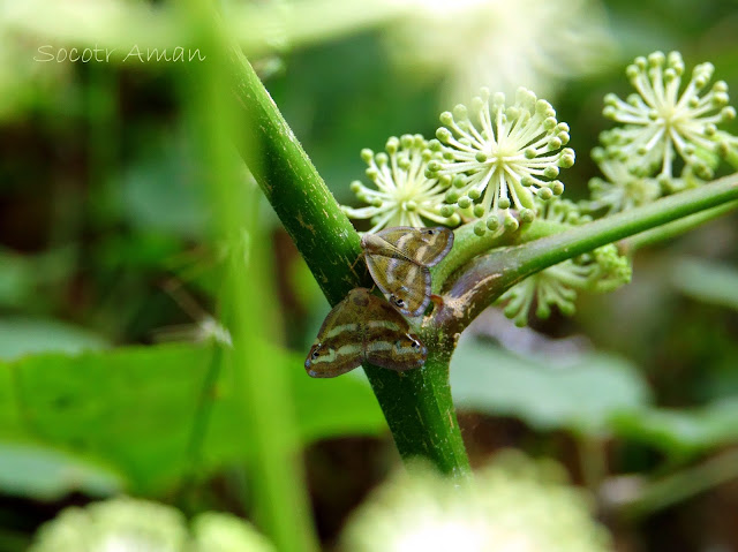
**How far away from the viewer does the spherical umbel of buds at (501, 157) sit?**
14.0 cm

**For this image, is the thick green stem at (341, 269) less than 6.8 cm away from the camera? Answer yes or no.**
no

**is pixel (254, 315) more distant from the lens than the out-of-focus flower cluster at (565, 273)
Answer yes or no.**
no

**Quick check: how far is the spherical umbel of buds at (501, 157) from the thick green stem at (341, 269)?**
2.4 cm

